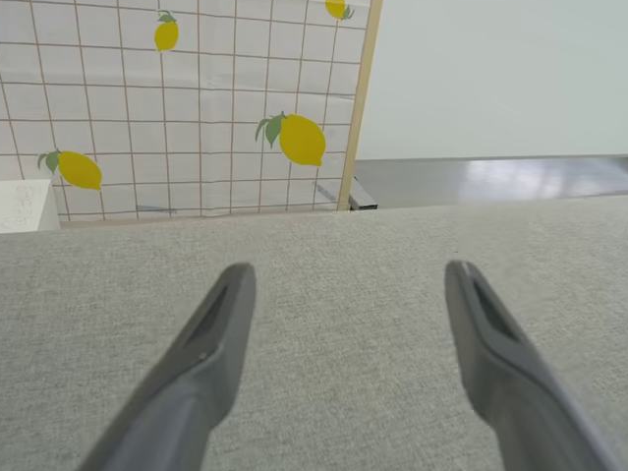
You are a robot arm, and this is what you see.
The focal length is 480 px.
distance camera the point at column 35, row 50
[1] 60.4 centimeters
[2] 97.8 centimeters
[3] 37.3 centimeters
1
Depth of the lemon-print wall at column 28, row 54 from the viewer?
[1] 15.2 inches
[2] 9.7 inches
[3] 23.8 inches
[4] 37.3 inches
3
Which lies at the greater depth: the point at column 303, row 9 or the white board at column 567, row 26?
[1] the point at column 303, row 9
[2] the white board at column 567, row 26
2
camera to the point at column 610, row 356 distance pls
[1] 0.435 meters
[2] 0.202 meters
2
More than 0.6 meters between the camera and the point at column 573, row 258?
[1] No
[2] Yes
1
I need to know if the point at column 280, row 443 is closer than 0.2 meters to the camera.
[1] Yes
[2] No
1
